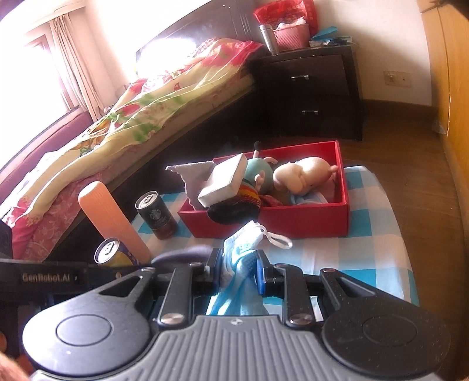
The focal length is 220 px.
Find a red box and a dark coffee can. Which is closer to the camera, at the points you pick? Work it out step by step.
Red box: at (316, 220), depth ~ 28.6 cm
Dark coffee can: at (150, 205), depth ~ 37.9 cm
Compare the depths: 28.6 < 37.9
Closer: red box
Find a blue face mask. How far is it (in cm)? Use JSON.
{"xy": [238, 297], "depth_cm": 11.0}
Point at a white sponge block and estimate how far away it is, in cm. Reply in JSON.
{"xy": [222, 185], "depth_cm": 29.0}
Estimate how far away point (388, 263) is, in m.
0.233
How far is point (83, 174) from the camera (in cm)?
50.4
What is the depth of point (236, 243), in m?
0.133
